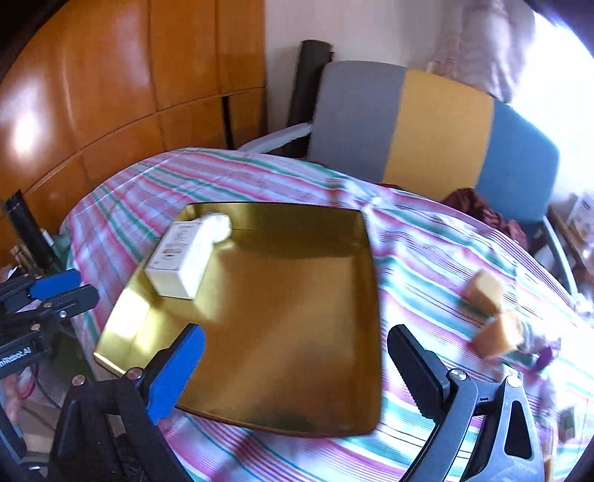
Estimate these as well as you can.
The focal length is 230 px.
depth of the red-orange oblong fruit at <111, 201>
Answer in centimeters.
I don't see a red-orange oblong fruit.
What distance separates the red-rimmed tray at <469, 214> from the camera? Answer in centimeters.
I can't spot any red-rimmed tray.
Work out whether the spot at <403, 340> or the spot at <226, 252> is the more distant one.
The more distant is the spot at <226, 252>.
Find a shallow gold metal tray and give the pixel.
<282, 308>
